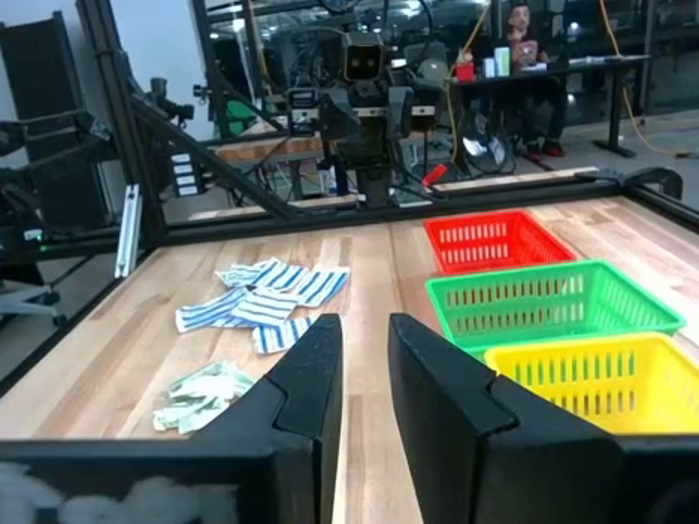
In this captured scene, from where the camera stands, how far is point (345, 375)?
1.326 ft

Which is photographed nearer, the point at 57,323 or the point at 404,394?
the point at 404,394

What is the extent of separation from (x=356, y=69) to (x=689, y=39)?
17.436 feet

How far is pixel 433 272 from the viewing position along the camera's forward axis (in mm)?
566

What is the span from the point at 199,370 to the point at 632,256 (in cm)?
47.4

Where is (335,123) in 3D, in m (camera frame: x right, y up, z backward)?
(-0.018, 0.172, -0.599)

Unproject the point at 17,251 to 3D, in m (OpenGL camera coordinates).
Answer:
(-0.558, 0.018, -0.785)

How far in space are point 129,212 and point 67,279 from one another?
100.96 inches

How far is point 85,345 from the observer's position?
1.643ft

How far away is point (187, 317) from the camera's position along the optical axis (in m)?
0.53

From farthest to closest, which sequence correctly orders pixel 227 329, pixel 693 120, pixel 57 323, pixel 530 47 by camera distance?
pixel 693 120
pixel 530 47
pixel 57 323
pixel 227 329

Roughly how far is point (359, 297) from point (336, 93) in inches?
9.95

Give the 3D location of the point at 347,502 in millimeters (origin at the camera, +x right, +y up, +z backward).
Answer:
(-2, -142, -288)

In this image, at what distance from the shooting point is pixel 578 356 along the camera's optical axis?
31.0 cm

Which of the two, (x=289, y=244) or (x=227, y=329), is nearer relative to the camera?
(x=227, y=329)

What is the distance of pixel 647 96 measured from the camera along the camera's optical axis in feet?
15.33

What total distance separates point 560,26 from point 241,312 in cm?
449.6

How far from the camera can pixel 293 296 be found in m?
0.54

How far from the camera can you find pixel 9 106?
9.683 ft

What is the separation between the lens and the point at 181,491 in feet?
0.12

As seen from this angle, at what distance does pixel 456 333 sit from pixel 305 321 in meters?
0.15

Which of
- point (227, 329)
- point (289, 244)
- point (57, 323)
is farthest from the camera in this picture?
point (57, 323)
